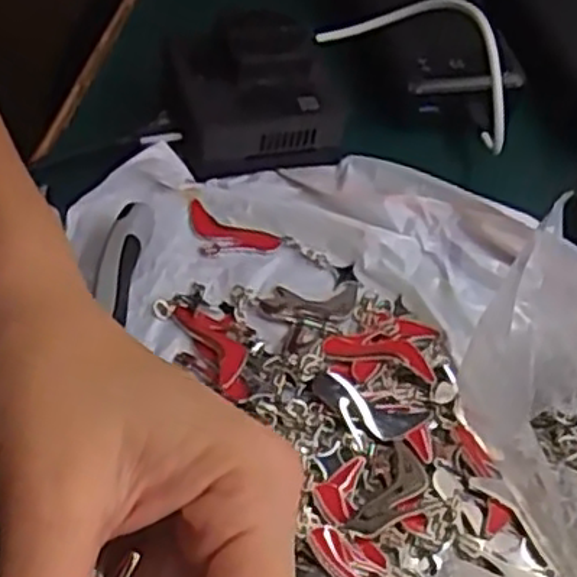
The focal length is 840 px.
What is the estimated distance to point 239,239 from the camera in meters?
0.388

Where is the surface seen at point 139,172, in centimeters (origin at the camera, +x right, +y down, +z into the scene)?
(-6.8, -5.1, 39.1)

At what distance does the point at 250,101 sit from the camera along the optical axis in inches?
15.71

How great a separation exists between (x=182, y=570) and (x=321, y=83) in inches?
11.26

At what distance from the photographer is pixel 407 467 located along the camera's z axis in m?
0.313

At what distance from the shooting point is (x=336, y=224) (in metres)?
0.389

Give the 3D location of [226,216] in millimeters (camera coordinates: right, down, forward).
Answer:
(-29, -32, 396)

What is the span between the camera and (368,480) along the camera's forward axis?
1.007 feet

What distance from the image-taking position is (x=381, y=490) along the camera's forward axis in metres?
0.305

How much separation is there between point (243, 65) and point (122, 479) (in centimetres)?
26.5

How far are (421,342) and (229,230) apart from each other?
102mm

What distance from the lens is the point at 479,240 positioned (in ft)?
1.310

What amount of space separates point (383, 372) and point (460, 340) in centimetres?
3.9

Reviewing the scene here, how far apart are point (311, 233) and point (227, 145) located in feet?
0.186

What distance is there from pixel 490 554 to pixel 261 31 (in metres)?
0.265

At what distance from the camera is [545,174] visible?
45.1cm

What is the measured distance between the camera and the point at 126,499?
0.175 m

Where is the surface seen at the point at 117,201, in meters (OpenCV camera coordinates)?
(-0.079, -0.038, 0.392)
